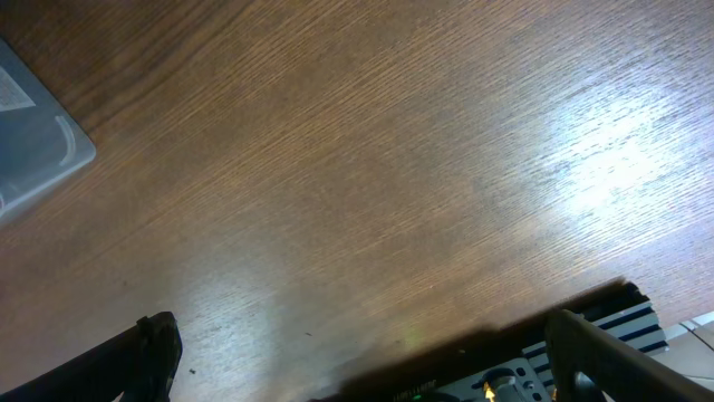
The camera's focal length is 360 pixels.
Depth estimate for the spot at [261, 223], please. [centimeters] approx. 28.3cm
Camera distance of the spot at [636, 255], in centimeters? approx. 27.5cm
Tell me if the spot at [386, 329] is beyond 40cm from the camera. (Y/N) N
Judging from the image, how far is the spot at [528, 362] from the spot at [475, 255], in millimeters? approx. 100mm
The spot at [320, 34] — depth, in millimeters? approx. 223mm
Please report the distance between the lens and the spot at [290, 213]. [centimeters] approx. 27.7cm
